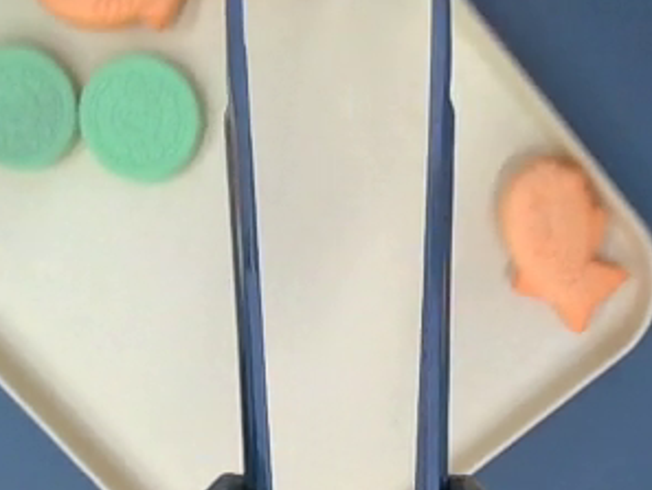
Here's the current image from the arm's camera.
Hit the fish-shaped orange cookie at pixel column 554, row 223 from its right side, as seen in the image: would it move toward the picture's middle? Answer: yes
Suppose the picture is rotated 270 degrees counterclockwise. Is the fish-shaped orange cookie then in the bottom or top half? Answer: bottom
